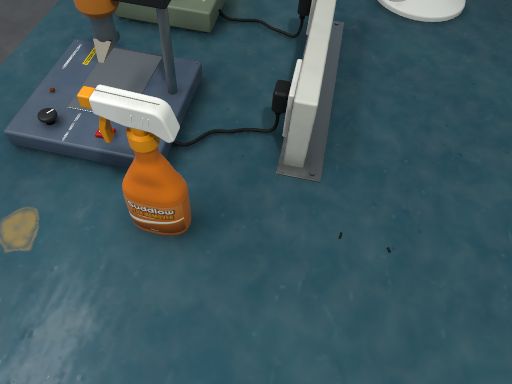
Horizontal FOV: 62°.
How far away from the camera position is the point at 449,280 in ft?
1.864

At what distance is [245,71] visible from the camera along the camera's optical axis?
2.611ft

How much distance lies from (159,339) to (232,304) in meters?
0.096

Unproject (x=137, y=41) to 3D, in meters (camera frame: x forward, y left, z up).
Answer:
(0.830, 0.232, 0.295)

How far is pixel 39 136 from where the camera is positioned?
62.7 cm

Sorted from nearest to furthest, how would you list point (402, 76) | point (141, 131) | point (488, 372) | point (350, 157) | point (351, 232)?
point (141, 131), point (488, 372), point (351, 232), point (350, 157), point (402, 76)

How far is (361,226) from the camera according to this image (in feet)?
2.001

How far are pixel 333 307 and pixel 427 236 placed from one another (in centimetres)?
18.3

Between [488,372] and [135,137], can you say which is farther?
[488,372]

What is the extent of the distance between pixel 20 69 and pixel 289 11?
0.550m

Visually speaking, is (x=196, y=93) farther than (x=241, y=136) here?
Yes

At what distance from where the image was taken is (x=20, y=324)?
50.2 cm

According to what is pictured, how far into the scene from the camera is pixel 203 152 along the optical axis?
67.4 centimetres

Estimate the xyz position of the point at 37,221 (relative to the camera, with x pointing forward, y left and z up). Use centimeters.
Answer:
(58.3, 30.1, -4.1)

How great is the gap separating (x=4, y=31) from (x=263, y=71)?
71.93 inches

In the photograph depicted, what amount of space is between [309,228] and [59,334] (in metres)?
0.345

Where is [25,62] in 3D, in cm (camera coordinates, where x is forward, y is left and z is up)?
(77.4, 42.2, 23.7)

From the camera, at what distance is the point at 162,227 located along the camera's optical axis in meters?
0.561

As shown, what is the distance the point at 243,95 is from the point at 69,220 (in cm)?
36.0

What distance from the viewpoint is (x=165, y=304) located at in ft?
1.727

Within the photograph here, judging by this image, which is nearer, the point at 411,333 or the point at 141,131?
the point at 141,131

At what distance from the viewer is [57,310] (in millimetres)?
514

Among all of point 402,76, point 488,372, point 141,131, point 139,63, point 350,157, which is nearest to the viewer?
point 141,131
